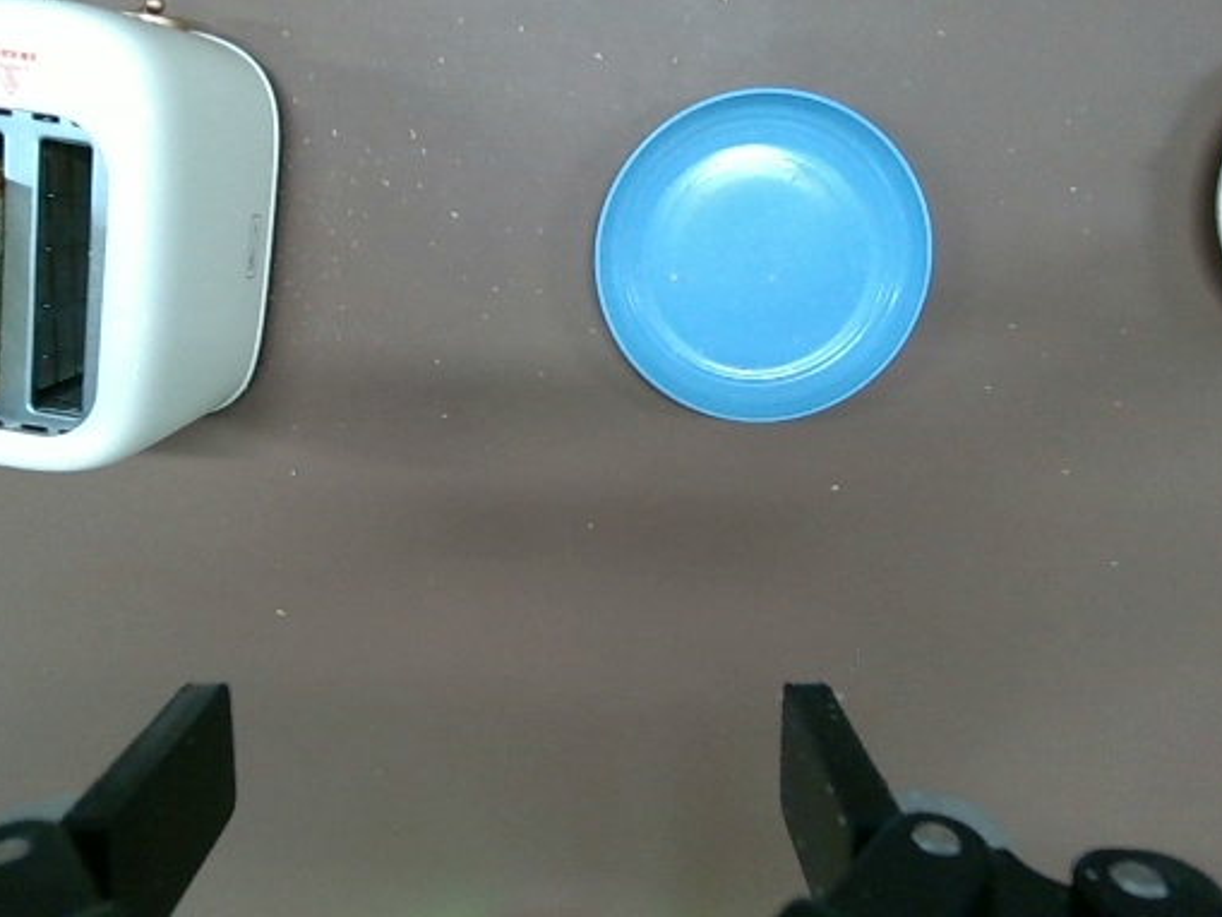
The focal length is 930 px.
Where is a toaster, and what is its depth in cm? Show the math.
Pixel: (126, 126)
Endpoints: (81, 3), (81, 469)
Span in the image = 469 - 3 = 466 px
Physical span ~ 21.5 cm
Depth = focal length * physical span / span in the image = 930 * 21.5 / 466 = 42.9 cm
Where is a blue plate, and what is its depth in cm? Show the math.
Pixel: (762, 250)
Endpoints: (596, 255), (930, 255)
Span in the image = 930 - 596 = 334 px
Physical span ~ 19.7 cm
Depth = focal length * physical span / span in the image = 930 * 19.7 / 334 = 54.9 cm
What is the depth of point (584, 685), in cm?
63.4
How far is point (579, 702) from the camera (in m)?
0.637
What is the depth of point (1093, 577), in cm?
60.7
